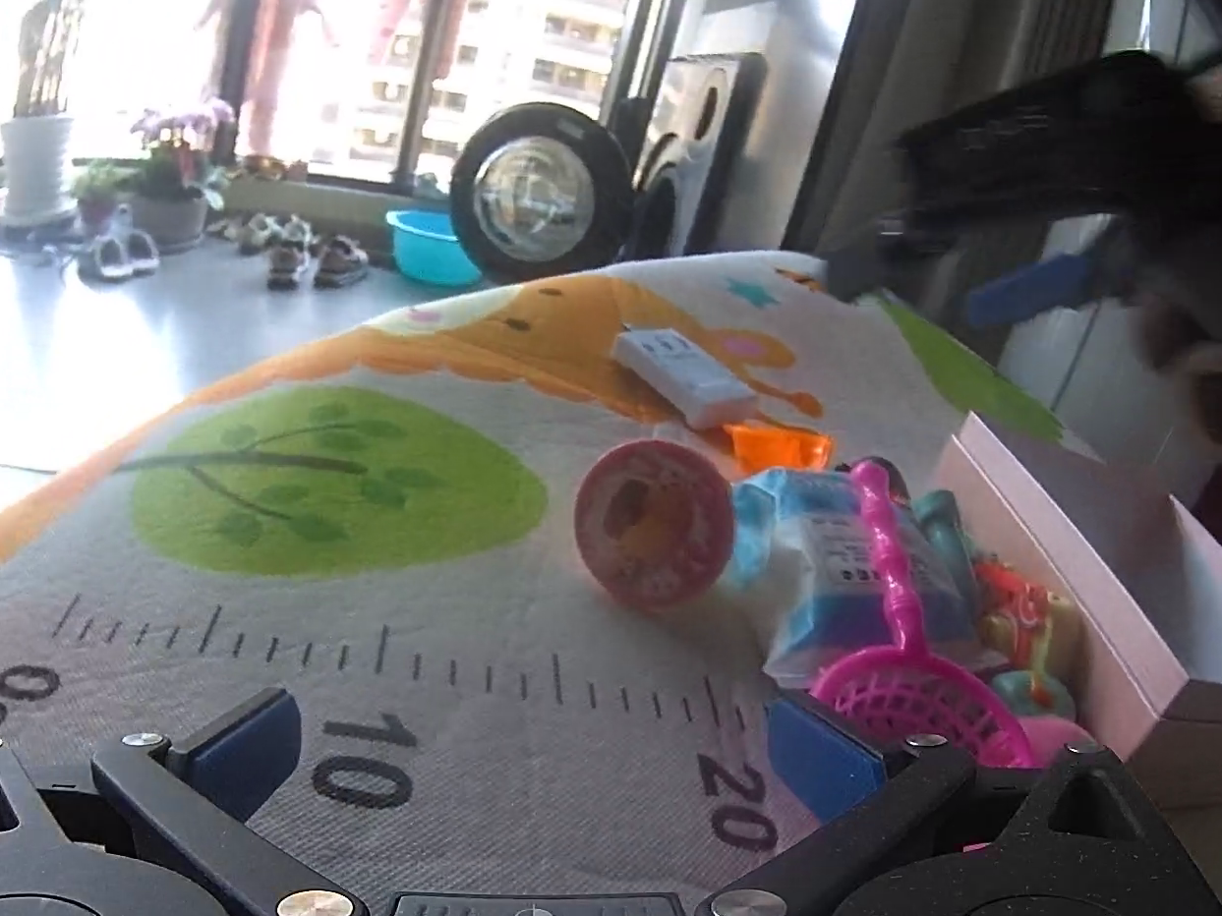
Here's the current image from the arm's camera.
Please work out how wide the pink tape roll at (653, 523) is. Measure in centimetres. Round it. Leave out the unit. 6
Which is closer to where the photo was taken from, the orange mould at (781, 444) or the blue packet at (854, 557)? blue packet
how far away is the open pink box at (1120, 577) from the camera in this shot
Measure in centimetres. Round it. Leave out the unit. 21
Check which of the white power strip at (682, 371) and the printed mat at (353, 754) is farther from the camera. white power strip
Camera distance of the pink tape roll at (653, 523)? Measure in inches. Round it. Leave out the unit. 9
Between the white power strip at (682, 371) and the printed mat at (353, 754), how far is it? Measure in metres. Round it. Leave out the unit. 0.29
